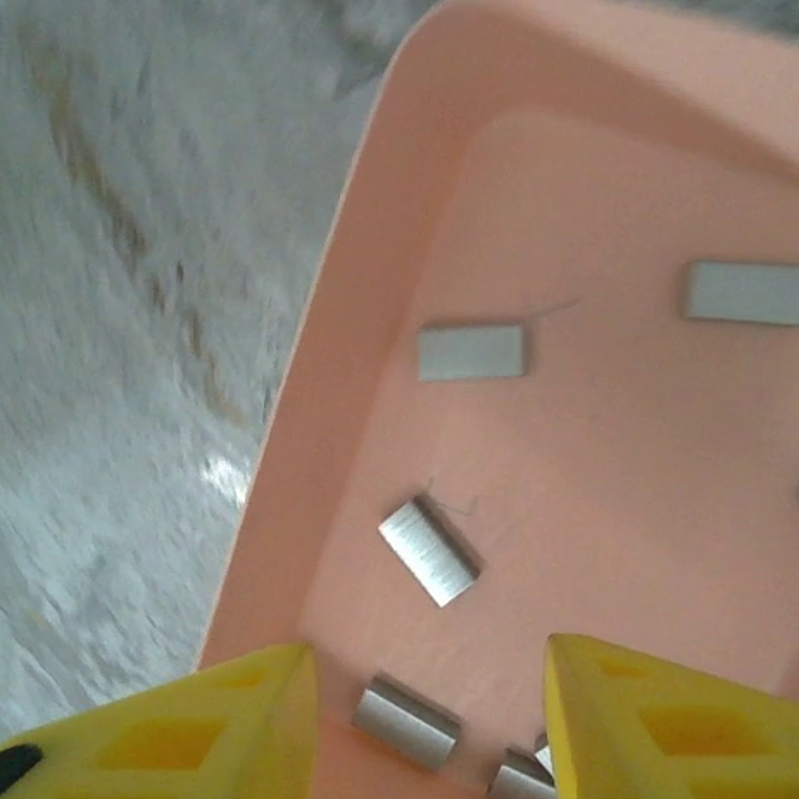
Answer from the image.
Operator: To get the tool pointing straight at the shallow salmon-pink plastic tray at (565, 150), which way do I go and by how much, in cm? Count right and down as positive.
Robot: +3.2, -6.1
Operator: Robot, how far forward along the gripper's axis is the shallow salmon-pink plastic tray from your fingertips, in cm?
Robot: 9.5
